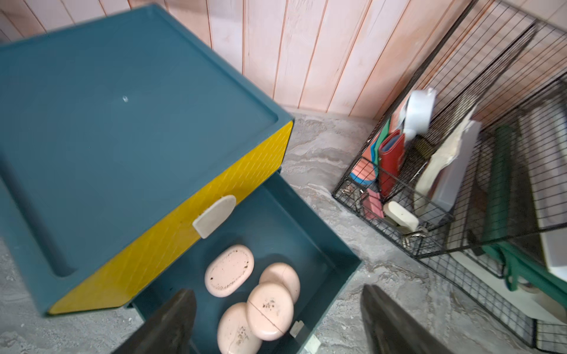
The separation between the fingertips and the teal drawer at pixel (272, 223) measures 0.174 m.
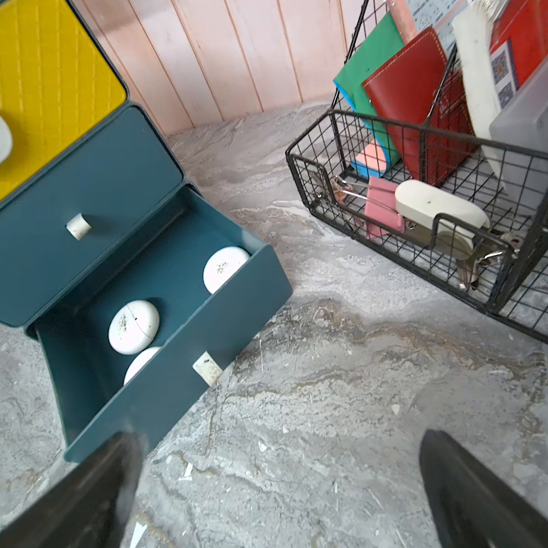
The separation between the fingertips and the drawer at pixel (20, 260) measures 0.245 m.
